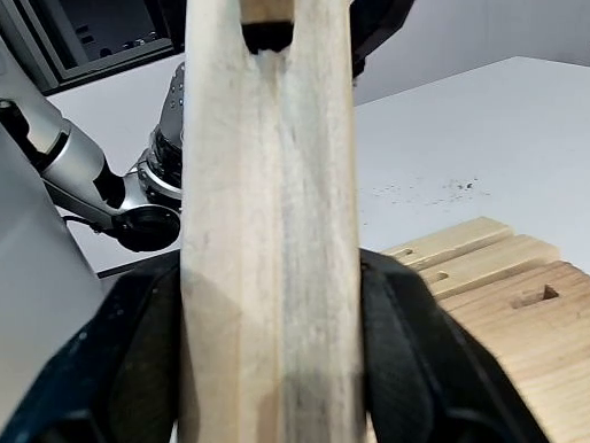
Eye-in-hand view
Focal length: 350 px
**For this photo, is the leg at (268, 227) or the spot at (167, 193) closer to the camera? Reply in plain English.**
The leg at (268, 227) is closer to the camera.

**Checking: how far is the spot at (79, 196) from my camera right now? Reply in plain English.**
355 mm or so.

**Say the depth of the spot at (243, 87). Reply in plain English.**
86 mm, roughly.

**Estimate how far from the lens the spot at (255, 62) is. Reply in plain English.**
It's 87 mm away.

**How far is the spot at (194, 216) from where the picture was taken? Reply in plain English.**
It's about 81 mm away.

**Estimate how far from the lens the spot at (361, 270) is. Reply in plain English.**
79 mm.

**How far from the spot at (361, 270) is the leg at (268, 227)? Reply in plain English.**
That's roughly 23 mm.

